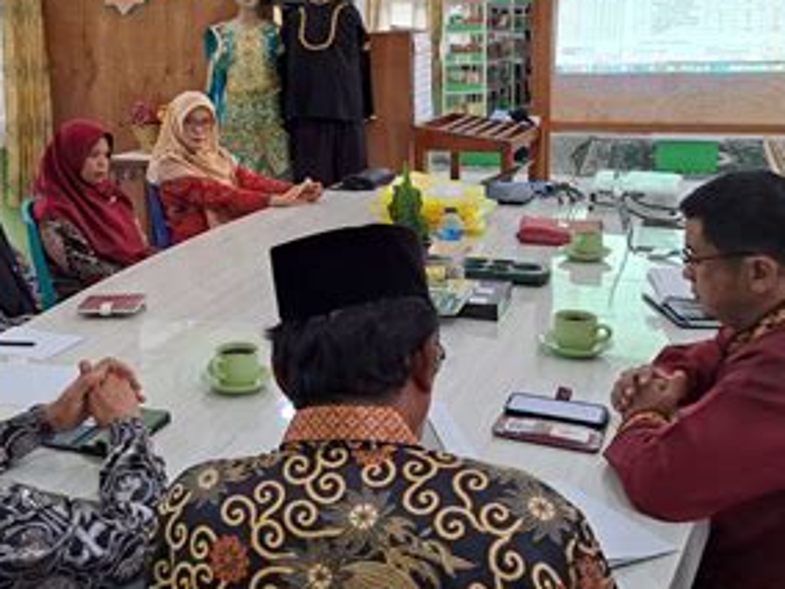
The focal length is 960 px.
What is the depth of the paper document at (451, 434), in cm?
132.5
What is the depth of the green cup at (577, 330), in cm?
163.0
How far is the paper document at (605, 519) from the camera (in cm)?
108.7
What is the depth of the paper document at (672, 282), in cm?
199.6
